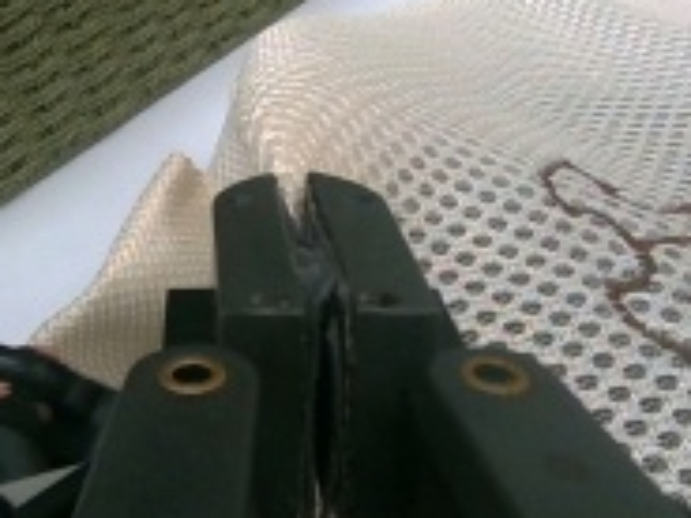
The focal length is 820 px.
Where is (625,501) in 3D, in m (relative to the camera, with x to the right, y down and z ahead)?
(0.019, 0.017, 0.061)

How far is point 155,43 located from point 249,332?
1.056 ft

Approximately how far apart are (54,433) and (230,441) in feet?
0.392

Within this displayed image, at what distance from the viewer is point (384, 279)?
8.8 centimetres

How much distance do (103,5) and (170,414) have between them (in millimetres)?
314

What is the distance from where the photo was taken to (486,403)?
7.1 cm

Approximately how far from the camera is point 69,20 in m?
0.331

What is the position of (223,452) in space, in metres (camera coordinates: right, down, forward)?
(-0.009, 0.014, 0.062)

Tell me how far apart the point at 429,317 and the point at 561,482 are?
24 millimetres

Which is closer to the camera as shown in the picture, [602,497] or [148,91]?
[602,497]

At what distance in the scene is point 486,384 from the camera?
0.074 metres

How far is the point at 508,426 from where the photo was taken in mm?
68

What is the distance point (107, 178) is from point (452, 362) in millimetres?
320

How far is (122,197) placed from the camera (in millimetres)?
363

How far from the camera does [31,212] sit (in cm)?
36.0

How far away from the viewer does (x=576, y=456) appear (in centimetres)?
6.5

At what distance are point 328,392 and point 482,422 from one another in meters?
0.023

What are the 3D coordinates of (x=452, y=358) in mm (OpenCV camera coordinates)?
(9, 9, 77)

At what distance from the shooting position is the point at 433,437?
0.072m
